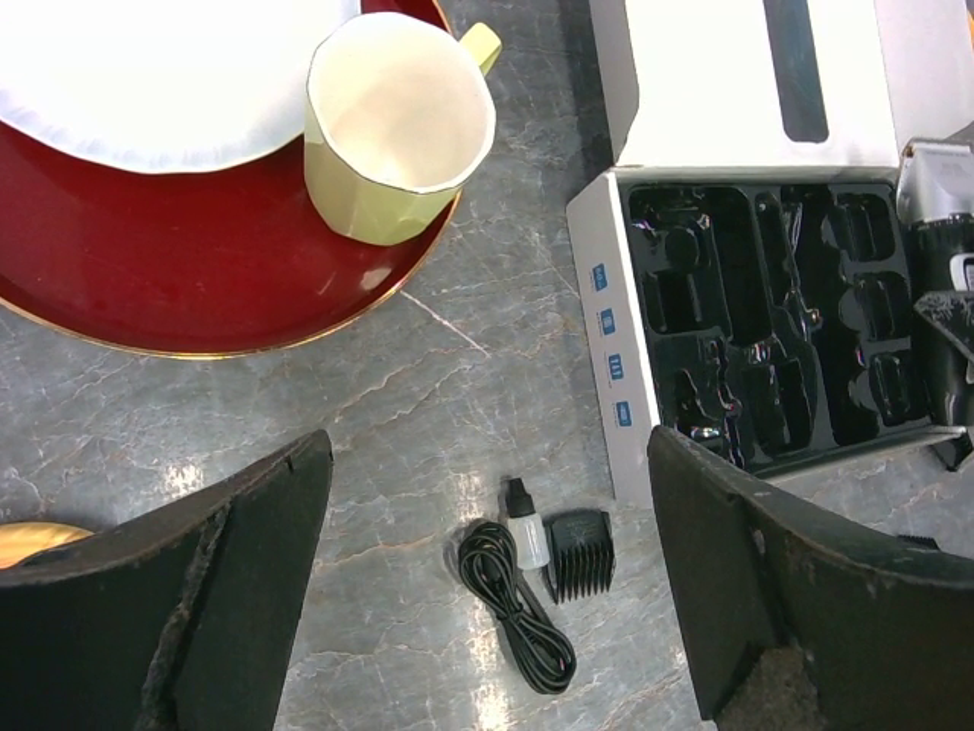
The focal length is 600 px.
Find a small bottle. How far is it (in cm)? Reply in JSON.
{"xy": [525, 526], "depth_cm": 36.0}
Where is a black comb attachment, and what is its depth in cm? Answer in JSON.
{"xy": [580, 533], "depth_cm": 38.0}
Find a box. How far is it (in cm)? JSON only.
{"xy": [708, 113], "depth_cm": 38.8}
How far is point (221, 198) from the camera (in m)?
0.33
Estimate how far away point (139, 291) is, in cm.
31.5
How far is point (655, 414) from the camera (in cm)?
35.0
